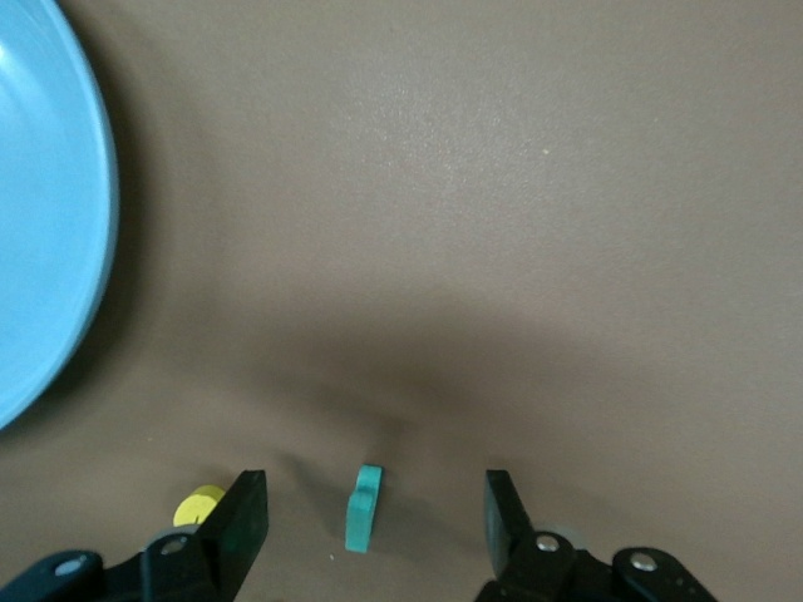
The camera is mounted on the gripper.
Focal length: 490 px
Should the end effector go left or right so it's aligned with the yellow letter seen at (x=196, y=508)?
left
